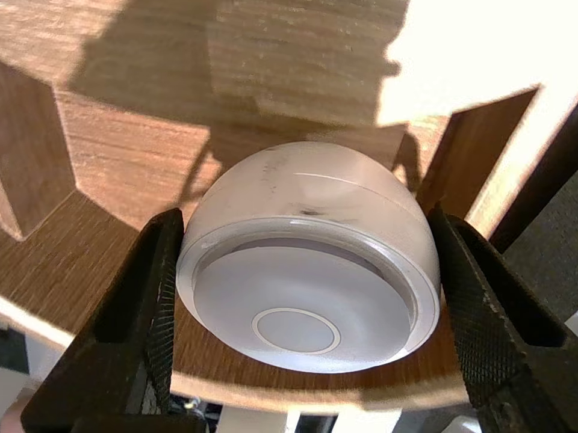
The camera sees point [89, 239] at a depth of 27.5cm.
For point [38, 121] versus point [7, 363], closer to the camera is point [38, 121].
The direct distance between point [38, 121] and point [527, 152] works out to 25.5cm.
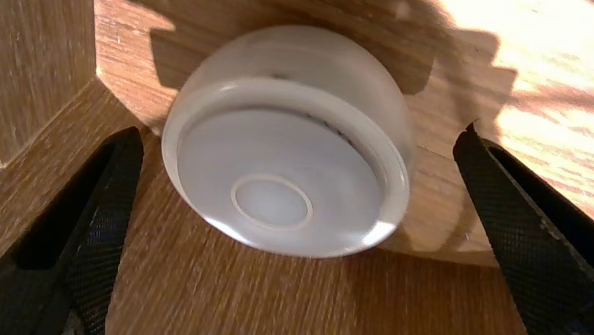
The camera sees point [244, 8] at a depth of 14.4cm.
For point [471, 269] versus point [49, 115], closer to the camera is point [49, 115].
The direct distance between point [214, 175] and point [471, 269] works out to 15.8cm.
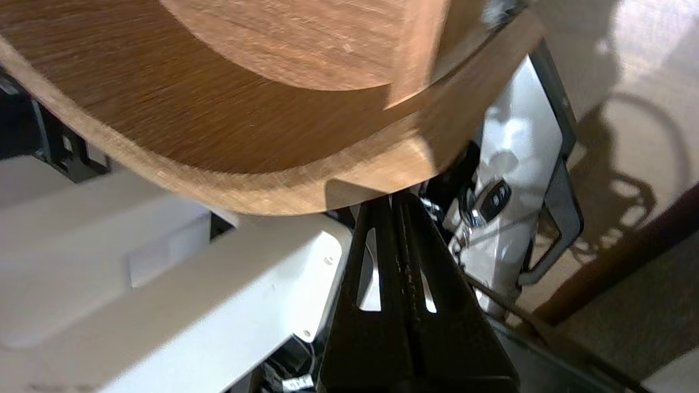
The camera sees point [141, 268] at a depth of 30.3cm.
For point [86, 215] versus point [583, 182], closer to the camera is point [86, 215].
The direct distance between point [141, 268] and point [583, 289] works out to 79.2cm.
